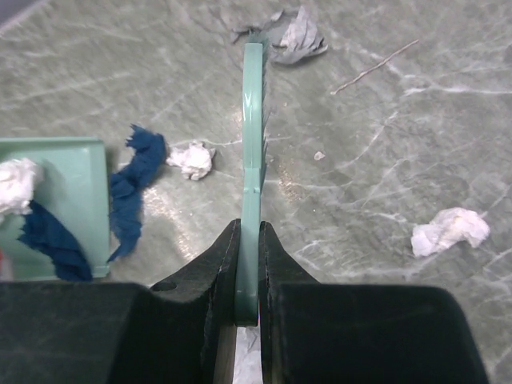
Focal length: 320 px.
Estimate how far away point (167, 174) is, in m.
0.332
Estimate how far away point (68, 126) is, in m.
0.345
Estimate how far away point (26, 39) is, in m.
0.357
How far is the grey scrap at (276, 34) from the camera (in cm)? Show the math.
Actual size ≈ 5.3 cm
Edge pixels: (270, 18), (287, 64)
Apparent size = √((287 - 270)² + (64 - 18)²) = 49 px
Depth = focal length × actual size / apparent size = 320 × 5.3 / 49 = 34.6 cm
